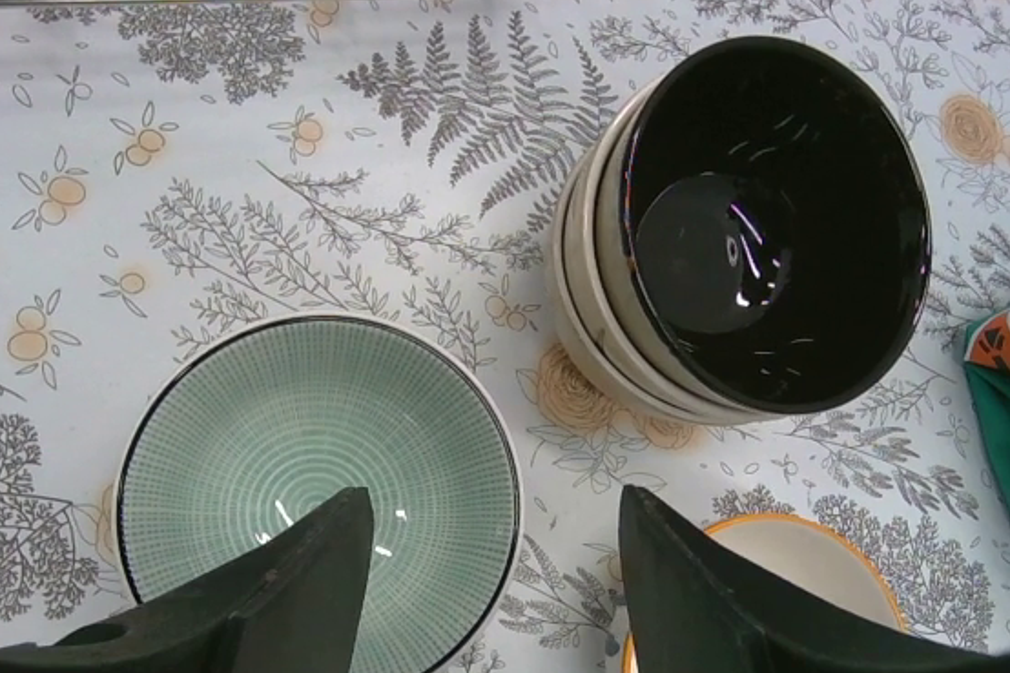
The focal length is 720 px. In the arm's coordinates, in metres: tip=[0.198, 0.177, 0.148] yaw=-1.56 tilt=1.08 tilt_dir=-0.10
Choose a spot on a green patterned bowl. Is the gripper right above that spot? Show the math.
Green patterned bowl: pixel (307, 405)
Where the gripper would land: (436, 525)
Error right in the picture ≈ -0.046 m
Error up in the picture ≈ 0.039 m
Picture right, in the arm's axes = (cos(yaw), sin(yaw)) = (cos(-1.56), sin(-1.56)) = (0.011, -1.000)
Picture up, in the arm's axes = (-sin(yaw), cos(yaw)) = (1.000, 0.011)
Move = error right × picture right + error up × picture up = -0.046 × (0.011, -1.000) + 0.039 × (1.000, 0.011) = (0.038, 0.046) m
New position = tip + move = (0.198, 0.177) + (0.038, 0.046) = (0.236, 0.223) m
Distance to move = √(0.038² + 0.046²) = 0.060 m
Lined up (within 0.02 m)? 0.060 ≥ 0.02, so no
